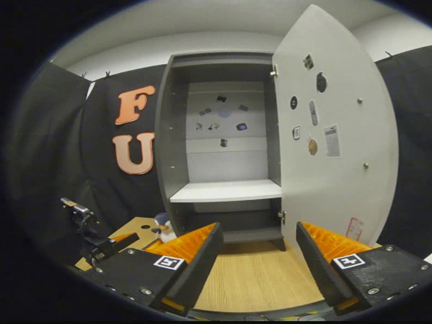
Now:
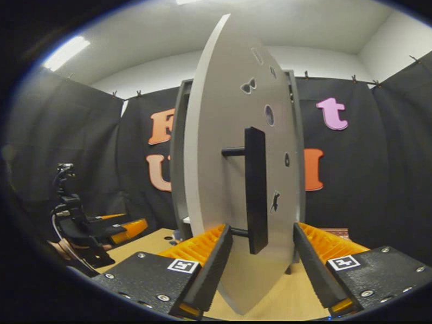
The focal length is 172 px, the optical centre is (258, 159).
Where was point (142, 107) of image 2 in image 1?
[110, 87]
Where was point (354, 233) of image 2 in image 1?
hidden
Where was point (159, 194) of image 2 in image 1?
[128, 179]
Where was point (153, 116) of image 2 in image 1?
[120, 96]
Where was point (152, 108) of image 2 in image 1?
[120, 88]
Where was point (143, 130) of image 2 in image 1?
[110, 110]
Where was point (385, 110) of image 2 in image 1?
hidden
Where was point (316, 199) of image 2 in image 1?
hidden
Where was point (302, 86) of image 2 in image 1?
hidden
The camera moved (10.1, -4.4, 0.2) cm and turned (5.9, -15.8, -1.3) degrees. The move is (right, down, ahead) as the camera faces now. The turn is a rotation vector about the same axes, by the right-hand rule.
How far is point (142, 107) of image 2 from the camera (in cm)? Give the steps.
Same point in image 1: (110, 87)
Lens distortion: too large to triangulate
Estimated depth ≈ 89.4 cm
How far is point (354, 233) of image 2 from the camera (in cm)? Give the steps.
Same point in image 1: hidden, so can't triangulate
Estimated depth ≈ 85.6 cm
